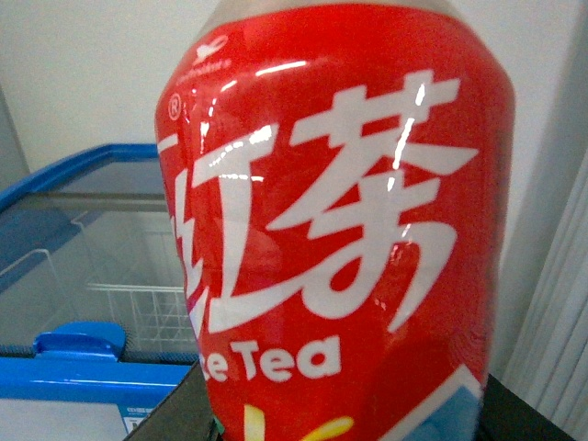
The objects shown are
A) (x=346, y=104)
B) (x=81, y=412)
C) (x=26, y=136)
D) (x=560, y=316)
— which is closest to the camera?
(x=346, y=104)

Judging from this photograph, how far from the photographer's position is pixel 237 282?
0.066 m

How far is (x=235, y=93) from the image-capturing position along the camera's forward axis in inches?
2.40

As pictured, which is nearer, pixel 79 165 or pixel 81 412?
pixel 81 412

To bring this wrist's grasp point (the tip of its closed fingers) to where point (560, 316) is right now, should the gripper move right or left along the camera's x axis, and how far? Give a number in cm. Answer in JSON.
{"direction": "right", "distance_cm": 43.6}

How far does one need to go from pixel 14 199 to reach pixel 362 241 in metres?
0.736

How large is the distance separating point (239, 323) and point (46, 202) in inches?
27.15

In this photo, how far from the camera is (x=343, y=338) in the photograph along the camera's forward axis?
0.062 meters

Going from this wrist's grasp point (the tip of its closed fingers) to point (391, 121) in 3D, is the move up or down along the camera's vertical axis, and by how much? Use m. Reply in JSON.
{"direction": "up", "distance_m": 0.039}

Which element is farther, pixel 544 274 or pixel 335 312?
pixel 544 274

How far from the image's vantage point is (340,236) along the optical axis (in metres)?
0.060

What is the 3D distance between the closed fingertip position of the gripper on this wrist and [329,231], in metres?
0.045

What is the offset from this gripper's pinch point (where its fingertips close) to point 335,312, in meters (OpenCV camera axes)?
(-0.001, -0.008, -0.039)

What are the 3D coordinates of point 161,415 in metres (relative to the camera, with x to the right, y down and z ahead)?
(-0.022, 0.032, 0.061)

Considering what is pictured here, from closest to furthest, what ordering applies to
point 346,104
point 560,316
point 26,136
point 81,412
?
point 346,104 → point 81,412 → point 560,316 → point 26,136

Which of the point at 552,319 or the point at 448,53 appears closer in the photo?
the point at 448,53

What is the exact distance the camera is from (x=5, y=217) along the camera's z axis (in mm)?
579

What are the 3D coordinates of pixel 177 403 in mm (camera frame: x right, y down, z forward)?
(-20, 31, 63)

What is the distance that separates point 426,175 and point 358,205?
12 mm

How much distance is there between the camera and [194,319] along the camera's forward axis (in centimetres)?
7.0

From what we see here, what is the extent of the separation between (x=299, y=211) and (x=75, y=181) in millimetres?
782

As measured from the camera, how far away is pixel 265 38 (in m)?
0.061

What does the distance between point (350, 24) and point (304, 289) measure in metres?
0.044

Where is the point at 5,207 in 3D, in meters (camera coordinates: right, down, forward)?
(-0.472, -0.029, 0.593)

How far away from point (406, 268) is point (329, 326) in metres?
0.016

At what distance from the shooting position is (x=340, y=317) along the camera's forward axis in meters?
0.062

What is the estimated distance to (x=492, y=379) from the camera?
7.1 centimetres
